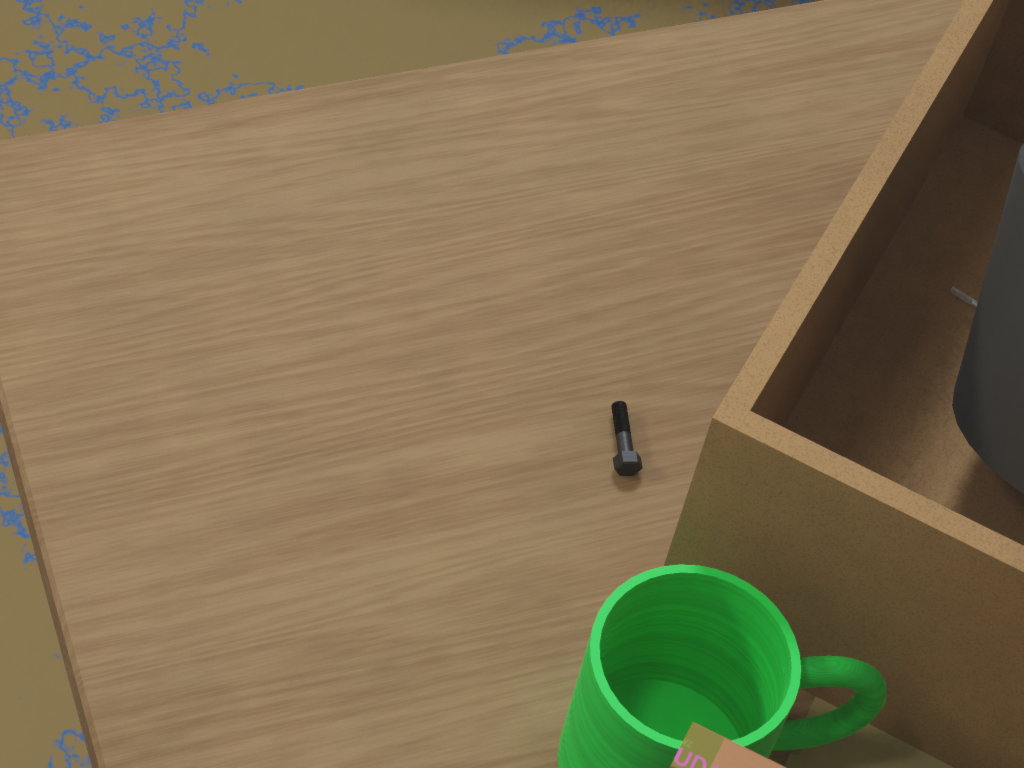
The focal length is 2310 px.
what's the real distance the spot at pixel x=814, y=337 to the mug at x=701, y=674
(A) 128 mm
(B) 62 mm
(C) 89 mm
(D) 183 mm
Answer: (A)
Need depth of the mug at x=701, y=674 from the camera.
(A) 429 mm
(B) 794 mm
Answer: (B)
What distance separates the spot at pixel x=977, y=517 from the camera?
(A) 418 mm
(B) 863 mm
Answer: (B)
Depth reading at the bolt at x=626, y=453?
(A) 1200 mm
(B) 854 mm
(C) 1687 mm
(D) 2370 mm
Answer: (B)
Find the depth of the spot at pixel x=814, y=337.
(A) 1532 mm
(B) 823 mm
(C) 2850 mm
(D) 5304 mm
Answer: (B)
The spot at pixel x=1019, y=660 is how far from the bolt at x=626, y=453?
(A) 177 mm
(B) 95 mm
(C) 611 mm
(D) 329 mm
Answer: (A)
